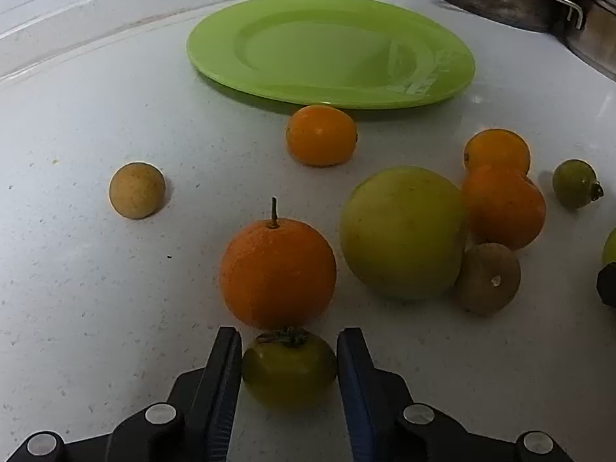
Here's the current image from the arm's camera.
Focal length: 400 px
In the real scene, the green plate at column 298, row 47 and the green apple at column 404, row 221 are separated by 220 mm, point to point.
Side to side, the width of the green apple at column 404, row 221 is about 45 mm.
